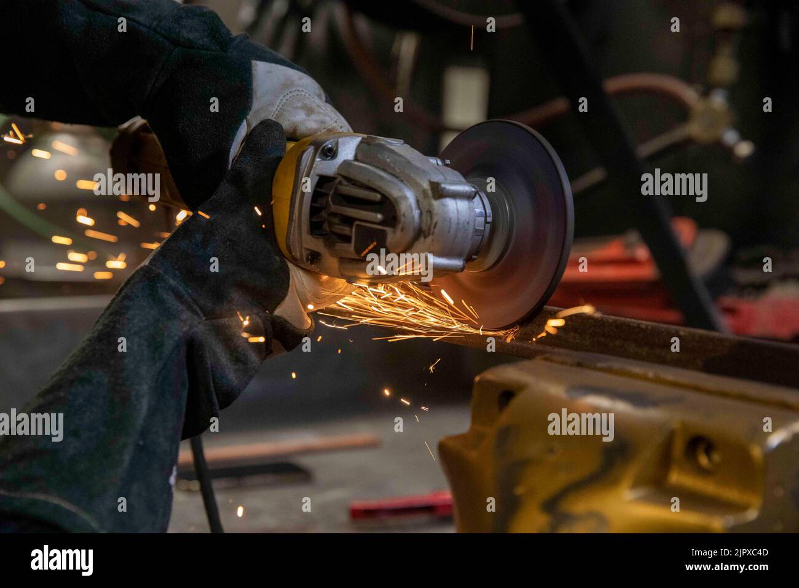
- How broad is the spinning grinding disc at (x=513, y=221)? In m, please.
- Probably around 0.117 m.
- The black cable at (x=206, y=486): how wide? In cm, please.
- 0.8 cm wide.
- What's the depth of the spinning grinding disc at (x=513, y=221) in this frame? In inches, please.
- The spinning grinding disc at (x=513, y=221) sits about 26.5 in away.
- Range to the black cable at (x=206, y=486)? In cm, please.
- Its depth is about 82.5 cm.
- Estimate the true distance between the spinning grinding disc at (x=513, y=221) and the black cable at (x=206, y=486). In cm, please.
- About 31.0 cm apart.
